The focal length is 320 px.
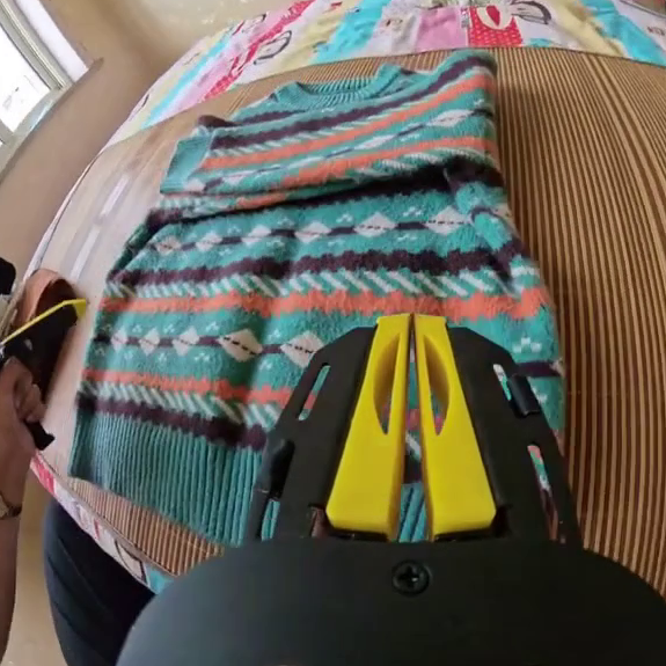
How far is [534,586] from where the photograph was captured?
0.04 meters

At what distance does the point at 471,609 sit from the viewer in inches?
1.47

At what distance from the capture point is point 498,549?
0.04m

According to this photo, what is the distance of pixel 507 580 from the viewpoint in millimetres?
39

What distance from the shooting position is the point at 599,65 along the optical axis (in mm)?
355

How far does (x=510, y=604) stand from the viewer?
1.42 inches

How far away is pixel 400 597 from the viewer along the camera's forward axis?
0.138ft

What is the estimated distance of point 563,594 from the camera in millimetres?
34
